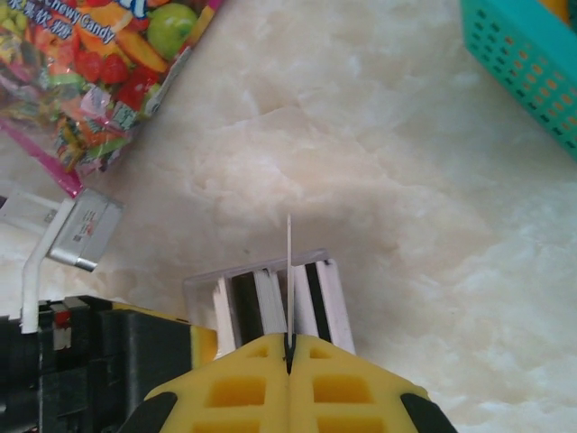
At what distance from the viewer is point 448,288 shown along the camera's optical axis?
0.774 feet

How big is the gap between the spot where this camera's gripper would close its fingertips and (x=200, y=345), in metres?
0.126

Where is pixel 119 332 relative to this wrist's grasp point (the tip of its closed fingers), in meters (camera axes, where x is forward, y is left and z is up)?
(0.085, 0.086, -0.021)

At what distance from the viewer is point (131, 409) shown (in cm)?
17.4

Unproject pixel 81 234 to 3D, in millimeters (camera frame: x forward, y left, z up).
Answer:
(189, 111, -7)

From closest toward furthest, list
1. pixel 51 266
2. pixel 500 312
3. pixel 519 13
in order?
pixel 519 13, pixel 500 312, pixel 51 266

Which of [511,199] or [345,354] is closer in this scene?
[345,354]

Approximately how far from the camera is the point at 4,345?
16.1cm

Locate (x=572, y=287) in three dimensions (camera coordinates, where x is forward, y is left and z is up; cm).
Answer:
(22.0, -17.8, -4.2)

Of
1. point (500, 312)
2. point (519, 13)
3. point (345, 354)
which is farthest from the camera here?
point (500, 312)

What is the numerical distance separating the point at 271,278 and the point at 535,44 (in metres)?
0.175

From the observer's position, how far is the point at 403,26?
0.262 meters

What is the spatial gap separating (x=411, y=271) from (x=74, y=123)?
0.908ft

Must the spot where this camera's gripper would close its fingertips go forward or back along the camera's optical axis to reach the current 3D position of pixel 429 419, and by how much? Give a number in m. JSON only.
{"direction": "back", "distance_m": 0.038}

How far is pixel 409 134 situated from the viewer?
25.3 cm

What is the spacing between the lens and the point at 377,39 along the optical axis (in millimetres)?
265

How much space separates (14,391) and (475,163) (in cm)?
28.9

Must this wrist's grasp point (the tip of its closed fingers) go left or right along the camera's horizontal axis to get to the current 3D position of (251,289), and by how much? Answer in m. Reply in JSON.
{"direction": "left", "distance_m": 0.022}

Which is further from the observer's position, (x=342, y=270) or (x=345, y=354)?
(x=342, y=270)

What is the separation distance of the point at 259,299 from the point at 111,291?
0.533ft

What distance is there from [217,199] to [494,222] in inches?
7.84

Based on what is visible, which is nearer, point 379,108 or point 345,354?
point 345,354

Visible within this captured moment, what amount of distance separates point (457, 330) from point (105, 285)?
0.272 metres

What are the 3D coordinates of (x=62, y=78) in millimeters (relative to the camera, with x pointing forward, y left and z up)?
(269, 173, 109)

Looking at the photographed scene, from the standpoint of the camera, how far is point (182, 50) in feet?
0.914

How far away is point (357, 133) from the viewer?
0.856ft

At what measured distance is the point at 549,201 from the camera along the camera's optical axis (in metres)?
0.228
